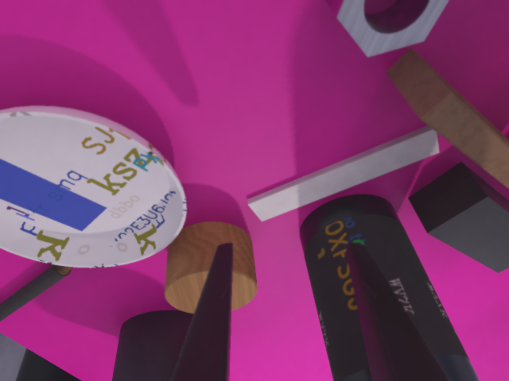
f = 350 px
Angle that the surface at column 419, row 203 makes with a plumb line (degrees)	0
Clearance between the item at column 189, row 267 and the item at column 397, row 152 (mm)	14
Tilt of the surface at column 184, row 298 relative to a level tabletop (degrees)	0
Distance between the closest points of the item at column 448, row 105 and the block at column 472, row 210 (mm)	10
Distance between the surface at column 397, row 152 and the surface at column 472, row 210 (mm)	49
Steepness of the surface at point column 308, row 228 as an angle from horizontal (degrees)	90
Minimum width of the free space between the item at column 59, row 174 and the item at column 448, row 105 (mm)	94
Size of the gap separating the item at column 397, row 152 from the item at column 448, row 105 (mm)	4
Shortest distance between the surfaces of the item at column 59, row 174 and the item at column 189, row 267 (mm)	9
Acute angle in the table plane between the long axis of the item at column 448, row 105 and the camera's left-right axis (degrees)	36
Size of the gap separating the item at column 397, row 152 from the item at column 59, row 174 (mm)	35
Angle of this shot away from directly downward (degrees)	47
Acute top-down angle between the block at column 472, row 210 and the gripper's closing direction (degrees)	37
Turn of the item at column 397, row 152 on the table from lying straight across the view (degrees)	26
